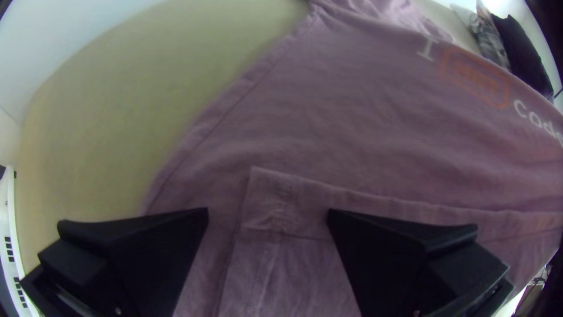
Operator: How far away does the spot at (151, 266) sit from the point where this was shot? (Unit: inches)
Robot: Roughly 2.2 inches.
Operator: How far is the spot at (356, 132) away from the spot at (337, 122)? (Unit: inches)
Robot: Best guess: 0.6 inches.
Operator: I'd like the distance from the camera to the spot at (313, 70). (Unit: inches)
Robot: 5.9 inches, roughly.
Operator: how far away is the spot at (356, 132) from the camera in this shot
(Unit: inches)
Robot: I'd say 5.1 inches.
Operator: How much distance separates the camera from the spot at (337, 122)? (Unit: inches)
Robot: It's roughly 5.3 inches from the lens.
